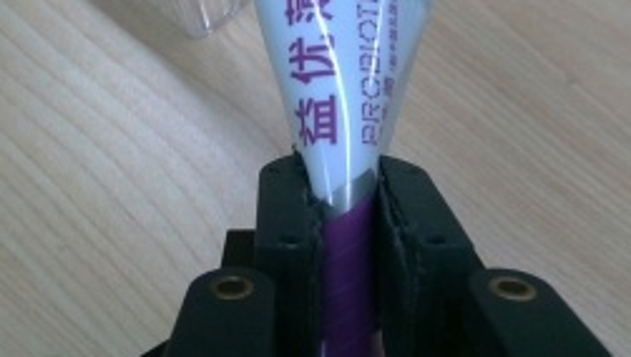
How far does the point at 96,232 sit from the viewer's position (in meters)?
0.174

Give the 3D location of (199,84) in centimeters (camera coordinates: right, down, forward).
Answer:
(-4.1, -3.3, 19.0)

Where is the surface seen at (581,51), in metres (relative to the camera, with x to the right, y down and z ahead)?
(0.095, -0.045, 0.197)

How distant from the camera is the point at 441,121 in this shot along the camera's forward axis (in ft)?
0.617

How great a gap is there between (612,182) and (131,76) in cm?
16.7

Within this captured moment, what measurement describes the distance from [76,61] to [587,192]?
0.181 meters

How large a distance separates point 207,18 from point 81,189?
72mm

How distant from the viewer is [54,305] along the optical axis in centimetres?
16.6

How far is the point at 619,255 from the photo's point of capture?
0.176m

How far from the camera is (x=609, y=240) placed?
0.583 ft

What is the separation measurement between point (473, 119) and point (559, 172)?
3.2 centimetres

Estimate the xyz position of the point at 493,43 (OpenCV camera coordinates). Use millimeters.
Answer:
(64, -48, 197)

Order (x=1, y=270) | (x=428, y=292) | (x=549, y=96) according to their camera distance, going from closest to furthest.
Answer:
(x=428, y=292)
(x=1, y=270)
(x=549, y=96)

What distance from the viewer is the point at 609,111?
0.626 ft

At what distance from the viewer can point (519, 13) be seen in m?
0.201

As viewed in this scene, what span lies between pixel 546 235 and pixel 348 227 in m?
0.116

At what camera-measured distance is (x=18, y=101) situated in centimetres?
18.6

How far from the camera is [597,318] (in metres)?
0.170

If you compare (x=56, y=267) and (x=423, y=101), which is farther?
(x=423, y=101)

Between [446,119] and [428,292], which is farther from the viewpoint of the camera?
[446,119]

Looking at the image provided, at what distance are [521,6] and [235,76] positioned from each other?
0.108m

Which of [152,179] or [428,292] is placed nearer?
[428,292]

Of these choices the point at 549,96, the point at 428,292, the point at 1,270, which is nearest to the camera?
the point at 428,292
